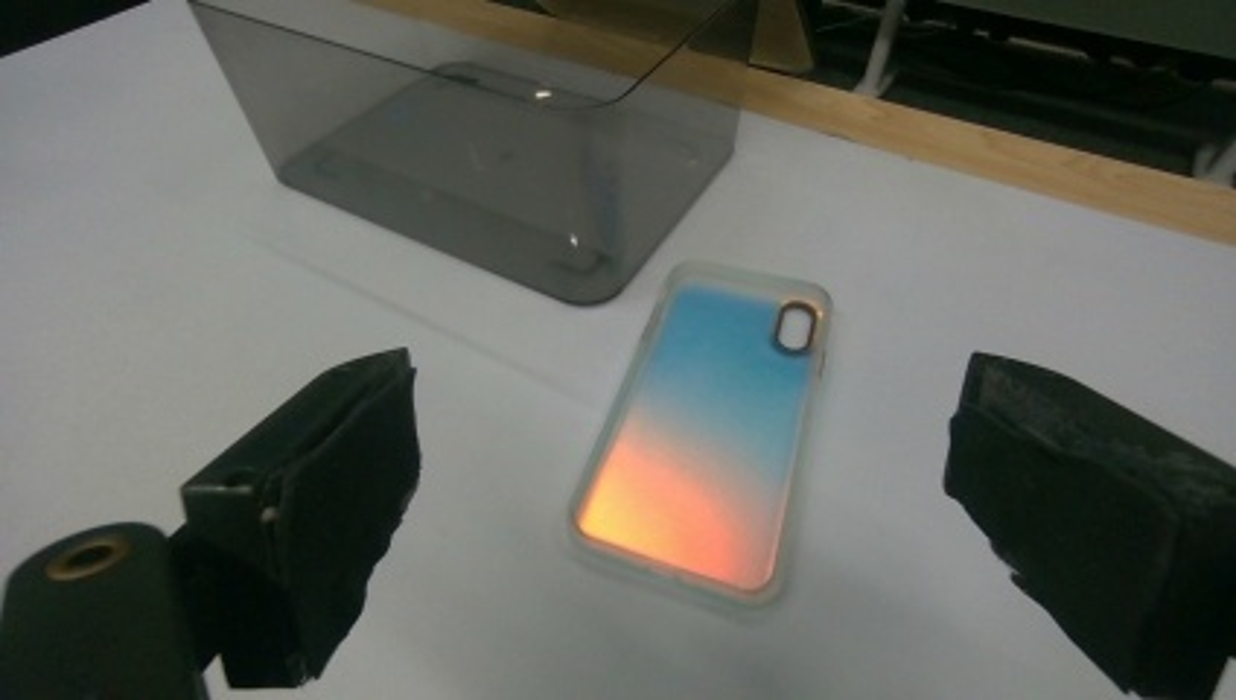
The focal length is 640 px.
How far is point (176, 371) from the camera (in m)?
0.27
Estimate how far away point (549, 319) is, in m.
0.29
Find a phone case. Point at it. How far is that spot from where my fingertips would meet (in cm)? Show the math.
Where the fingertips would meet: pixel (666, 386), depth ~ 11.2 cm
Phone case: pixel (709, 430), depth ~ 24.8 cm
Forward = object depth - fingertip depth = 24.8 - 11.2 = 13.6 cm
Right of the fingertips ~ 2.7 cm
Down from the fingertips ~ 2.5 cm
Distance = sqrt(forward**2 + right**2 + down**2) = sqrt(13.6**2 + 2.7**2 + 2.5**2) = 14.1 cm
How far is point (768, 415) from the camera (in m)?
0.25
